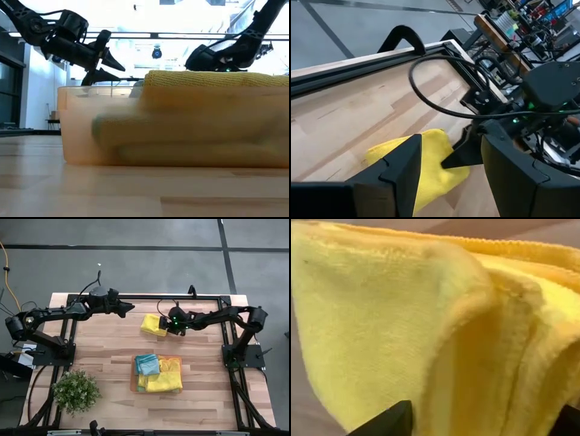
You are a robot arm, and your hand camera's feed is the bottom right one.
shift to point the gripper at the yellow towel near (x=567, y=336) = 0.02 metres to the right, 0.04 metres up.
the yellow towel near (x=567, y=336) range from camera = 0.08 metres.
